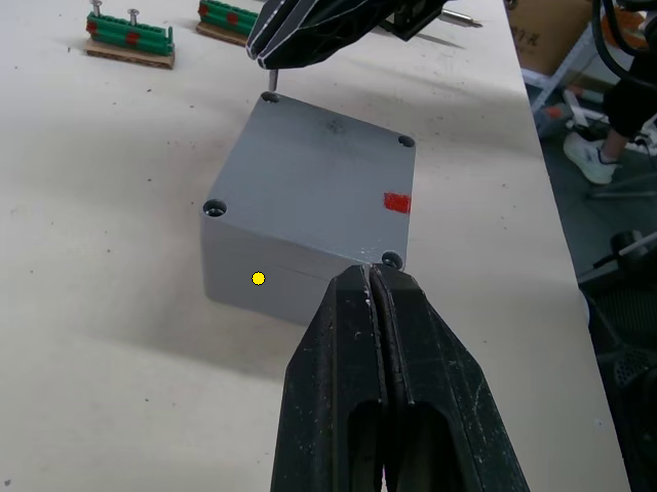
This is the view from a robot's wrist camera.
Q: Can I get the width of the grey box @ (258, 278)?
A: roughly 71 mm
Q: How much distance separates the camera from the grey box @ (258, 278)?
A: roughly 153 mm
